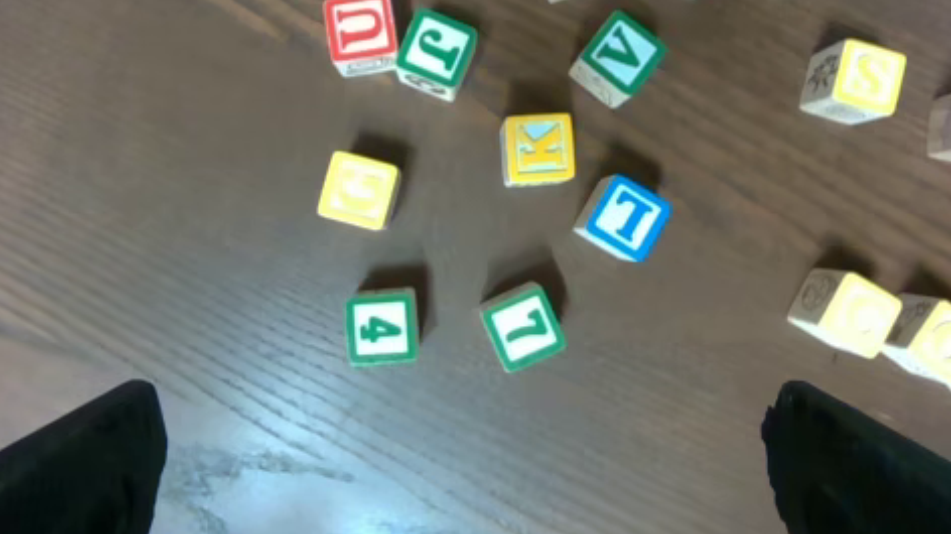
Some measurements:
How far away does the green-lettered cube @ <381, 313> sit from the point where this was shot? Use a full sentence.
Seen from the camera, the green-lettered cube @ <381, 313> lies at a depth of 291 mm.

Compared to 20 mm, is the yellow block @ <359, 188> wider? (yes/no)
Yes.

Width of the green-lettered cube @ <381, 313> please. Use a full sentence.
In reality, the green-lettered cube @ <381, 313> is 31 mm wide.

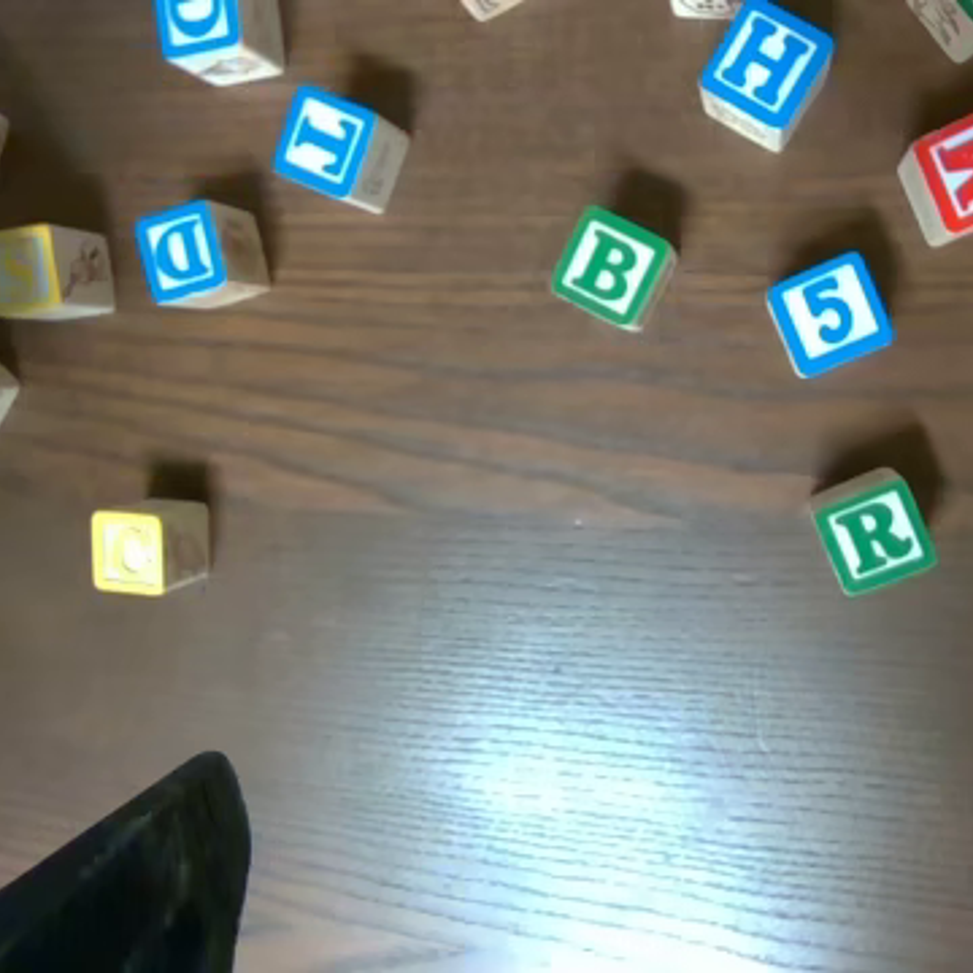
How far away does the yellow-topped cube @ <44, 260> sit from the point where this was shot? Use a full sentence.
Seen from the camera, the yellow-topped cube @ <44, 260> lies at a depth of 316 mm.

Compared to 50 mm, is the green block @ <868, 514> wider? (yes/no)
No.

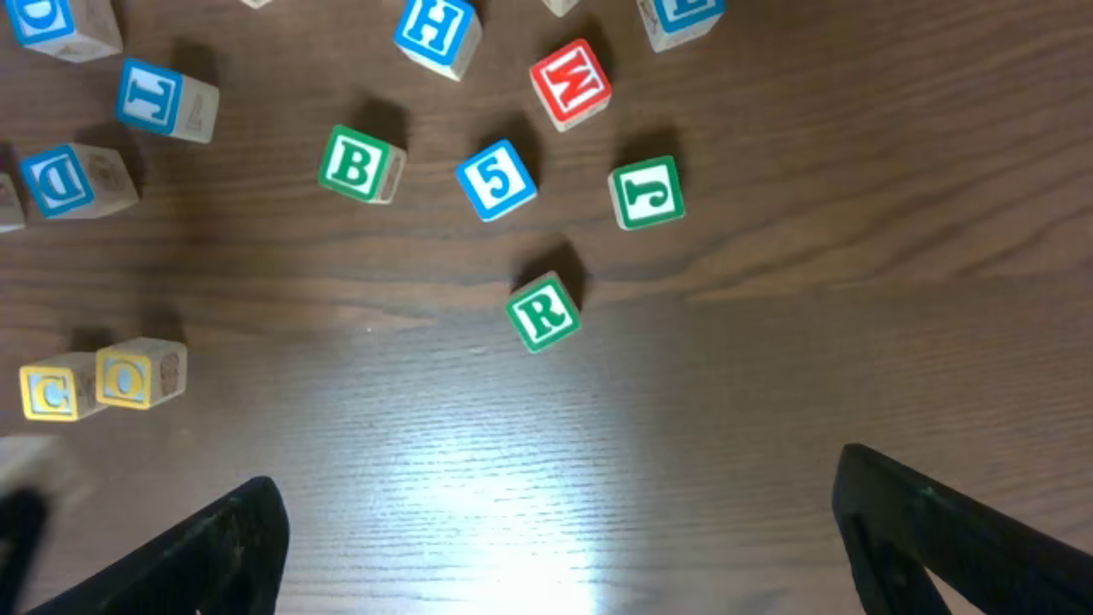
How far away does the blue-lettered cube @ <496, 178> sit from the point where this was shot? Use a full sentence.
Seen from the camera, the blue-lettered cube @ <496, 178> lies at a depth of 269 mm.

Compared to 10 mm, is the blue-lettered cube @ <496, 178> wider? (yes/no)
Yes.

